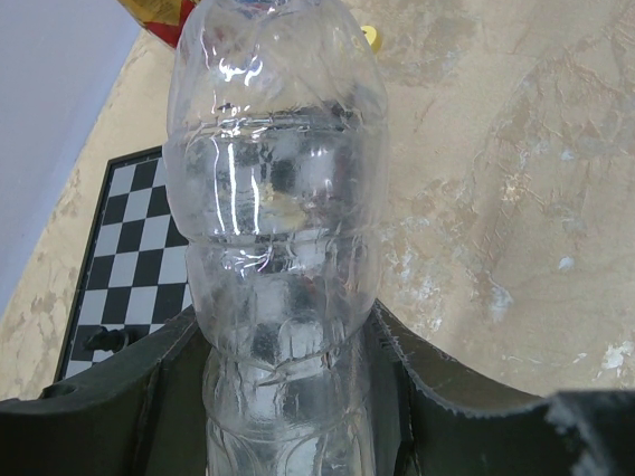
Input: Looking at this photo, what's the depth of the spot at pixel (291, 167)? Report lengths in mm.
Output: 87 millimetres.
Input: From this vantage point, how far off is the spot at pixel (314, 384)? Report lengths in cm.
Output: 9.7 centimetres.
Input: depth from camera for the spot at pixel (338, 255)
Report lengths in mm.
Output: 94 millimetres.
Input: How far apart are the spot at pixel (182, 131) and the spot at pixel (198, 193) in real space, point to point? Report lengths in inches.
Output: 0.6 inches.
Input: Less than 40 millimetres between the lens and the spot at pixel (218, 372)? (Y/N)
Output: N.
